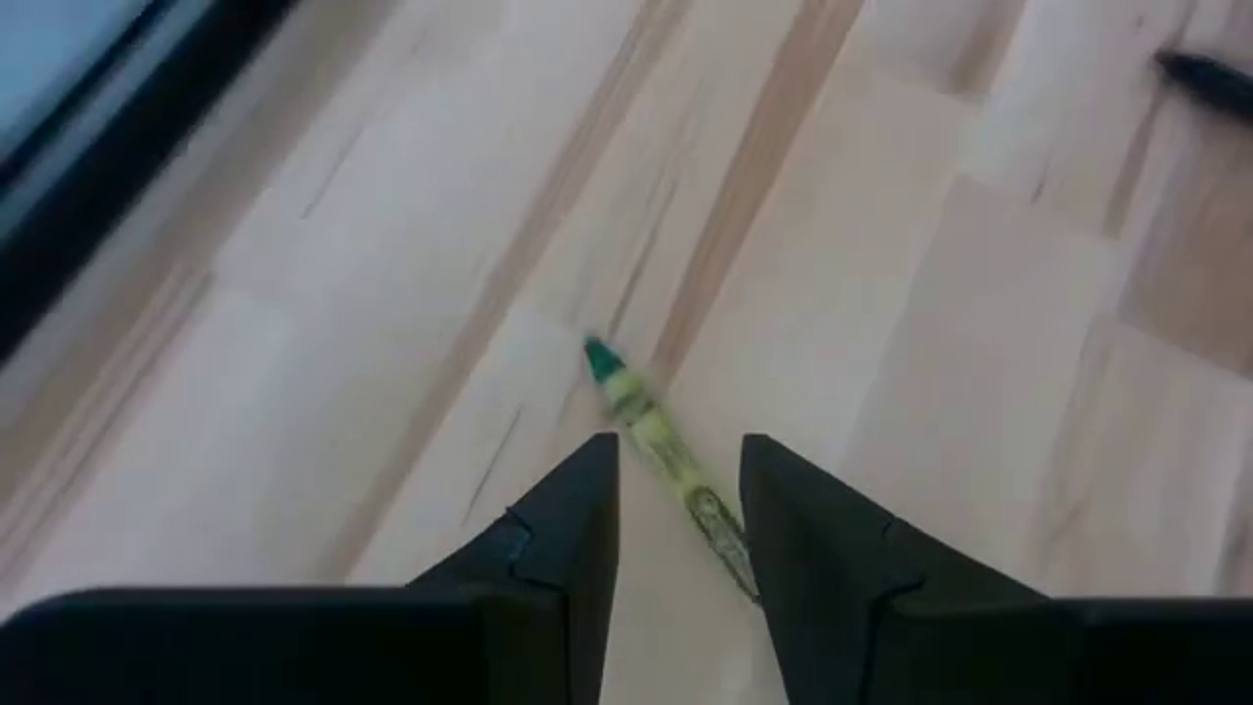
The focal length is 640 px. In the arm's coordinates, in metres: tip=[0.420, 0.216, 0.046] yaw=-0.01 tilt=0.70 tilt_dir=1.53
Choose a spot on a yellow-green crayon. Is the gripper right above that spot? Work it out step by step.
Yellow-green crayon: at (658, 443)
Going straight down, the gripper lands at: (672, 495)
Offset right in the image ≈ -0.003 m
Offset up in the image ≈ 0.012 m
Image right, in the arm's axes = (cos(yaw), sin(yaw)) = (cos(-0.01), sin(-0.01)) = (1.000, -0.010)
Image up, in the arm's axes = (-sin(yaw), cos(yaw)) = (0.010, 1.000)
Move = offset right × image right + offset up × image up = -0.003 × (1.000, -0.010) + 0.012 × (0.010, 1.000) = (-0.003, 0.012) m
New position = tip + move = (0.420, 0.216) + (-0.003, 0.012) = (0.417, 0.228) m
Distance to move = √((-0.003)² + 0.012²) = 0.012 m
Lined up (within 0.02 m)? 0.012 < 0.02, so yes
